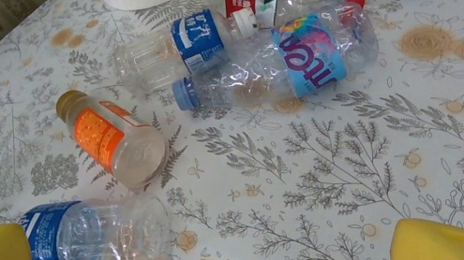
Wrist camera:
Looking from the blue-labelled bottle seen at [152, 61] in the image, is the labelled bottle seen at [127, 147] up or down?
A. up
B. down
B. down
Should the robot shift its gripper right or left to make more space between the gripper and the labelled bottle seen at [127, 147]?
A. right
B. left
A. right
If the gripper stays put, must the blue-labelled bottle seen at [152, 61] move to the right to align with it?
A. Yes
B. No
A. Yes
